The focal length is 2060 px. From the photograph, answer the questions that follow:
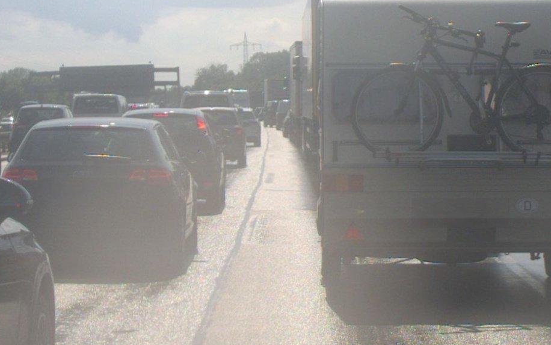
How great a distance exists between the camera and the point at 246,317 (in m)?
14.7

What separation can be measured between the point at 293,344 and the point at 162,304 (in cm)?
282

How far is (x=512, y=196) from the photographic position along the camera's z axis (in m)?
15.9

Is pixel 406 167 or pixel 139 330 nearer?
pixel 139 330

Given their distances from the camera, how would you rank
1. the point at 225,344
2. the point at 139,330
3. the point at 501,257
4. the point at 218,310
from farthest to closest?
the point at 501,257, the point at 218,310, the point at 139,330, the point at 225,344

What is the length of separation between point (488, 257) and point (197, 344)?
4.01 metres

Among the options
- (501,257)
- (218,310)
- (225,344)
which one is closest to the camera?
(225,344)

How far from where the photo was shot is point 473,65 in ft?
52.6

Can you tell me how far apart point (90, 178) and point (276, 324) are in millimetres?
4433

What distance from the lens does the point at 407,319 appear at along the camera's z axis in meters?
16.1

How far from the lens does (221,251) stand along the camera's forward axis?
21.0 metres

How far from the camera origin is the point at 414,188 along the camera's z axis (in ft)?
52.1

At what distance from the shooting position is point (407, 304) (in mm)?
15812

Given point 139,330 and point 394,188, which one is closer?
point 139,330

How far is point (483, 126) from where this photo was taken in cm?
1596

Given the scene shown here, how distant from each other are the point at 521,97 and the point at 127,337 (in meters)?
7.04

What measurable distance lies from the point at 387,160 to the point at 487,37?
48.3 inches

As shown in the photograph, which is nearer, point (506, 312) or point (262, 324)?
point (262, 324)

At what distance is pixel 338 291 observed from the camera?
16.4 metres

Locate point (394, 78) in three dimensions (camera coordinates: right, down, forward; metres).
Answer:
(0.90, -0.70, 15.63)

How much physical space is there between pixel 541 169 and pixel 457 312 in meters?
1.26

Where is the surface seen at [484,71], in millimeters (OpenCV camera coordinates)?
(1611, -770, 16000)

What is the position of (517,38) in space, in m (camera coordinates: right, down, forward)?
(1.87, -1.02, 16.05)
